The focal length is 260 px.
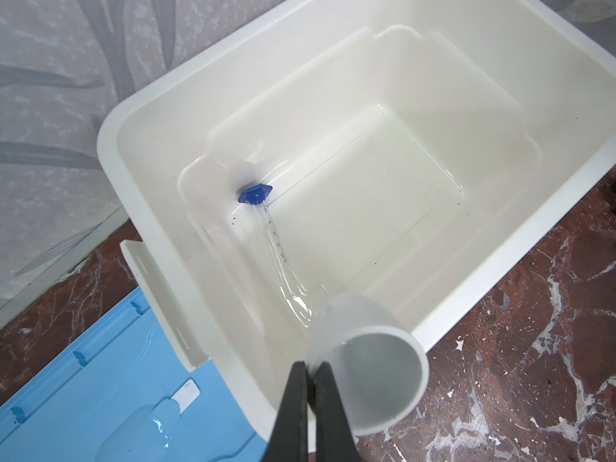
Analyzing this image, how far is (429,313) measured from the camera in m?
0.144

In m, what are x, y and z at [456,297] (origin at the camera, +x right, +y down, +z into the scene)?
(0.084, 0.035, 0.144)

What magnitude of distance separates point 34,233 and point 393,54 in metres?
0.466

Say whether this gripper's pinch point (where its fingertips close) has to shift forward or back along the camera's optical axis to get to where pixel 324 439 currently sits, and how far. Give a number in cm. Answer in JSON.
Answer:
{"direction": "back", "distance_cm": 3.3}

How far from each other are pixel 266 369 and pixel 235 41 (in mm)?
215

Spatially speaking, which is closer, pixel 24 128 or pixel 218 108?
pixel 218 108

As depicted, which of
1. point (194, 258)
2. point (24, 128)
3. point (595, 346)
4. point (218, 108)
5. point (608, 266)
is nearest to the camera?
point (194, 258)

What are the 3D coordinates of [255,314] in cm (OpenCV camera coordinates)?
(-4.1, 6.0, 20.3)

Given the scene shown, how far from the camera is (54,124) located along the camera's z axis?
0.851ft

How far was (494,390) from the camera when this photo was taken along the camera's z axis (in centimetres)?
28.2

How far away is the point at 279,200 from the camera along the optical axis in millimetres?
339

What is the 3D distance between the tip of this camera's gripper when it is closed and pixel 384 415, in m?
0.031

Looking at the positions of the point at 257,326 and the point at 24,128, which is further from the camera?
the point at 24,128

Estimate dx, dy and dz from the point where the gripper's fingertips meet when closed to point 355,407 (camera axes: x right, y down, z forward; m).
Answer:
(0.017, 0.014, 0.007)

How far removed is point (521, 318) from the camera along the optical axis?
299 mm

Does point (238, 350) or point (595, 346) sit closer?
point (238, 350)

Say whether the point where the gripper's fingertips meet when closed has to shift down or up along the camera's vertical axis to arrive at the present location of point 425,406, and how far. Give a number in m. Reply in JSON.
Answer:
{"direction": "down", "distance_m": 0.129}

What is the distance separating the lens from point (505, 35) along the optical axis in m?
0.211

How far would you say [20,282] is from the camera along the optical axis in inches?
13.35

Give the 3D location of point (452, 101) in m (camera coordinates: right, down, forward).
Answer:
(0.159, -0.132, 0.279)

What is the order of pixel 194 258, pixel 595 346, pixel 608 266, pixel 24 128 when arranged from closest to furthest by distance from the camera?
pixel 194 258
pixel 24 128
pixel 595 346
pixel 608 266

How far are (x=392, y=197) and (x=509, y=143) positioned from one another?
13.0cm

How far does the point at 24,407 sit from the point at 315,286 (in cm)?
33.7

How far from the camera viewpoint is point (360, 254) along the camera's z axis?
0.317m

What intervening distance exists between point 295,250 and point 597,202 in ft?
1.322

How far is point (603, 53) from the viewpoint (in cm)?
17.9

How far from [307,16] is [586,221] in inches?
16.15
